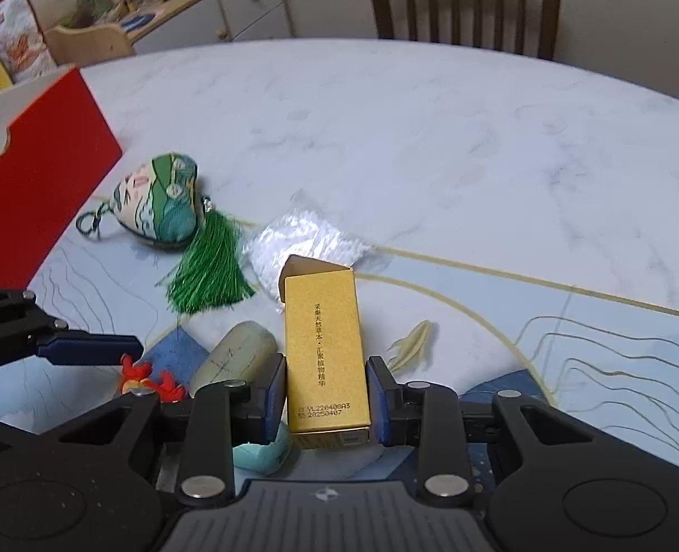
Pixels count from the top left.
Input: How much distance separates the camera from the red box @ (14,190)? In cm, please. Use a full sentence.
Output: The picture puts the red box @ (14,190) at a depth of 24.7 centimeters.
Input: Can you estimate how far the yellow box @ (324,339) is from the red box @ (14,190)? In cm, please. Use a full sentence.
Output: distance from the red box @ (14,190) to the yellow box @ (324,339) is roughly 28.5 centimeters
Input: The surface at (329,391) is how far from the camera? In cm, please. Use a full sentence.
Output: The camera sees the surface at (329,391) at a depth of 13.0 centimeters.
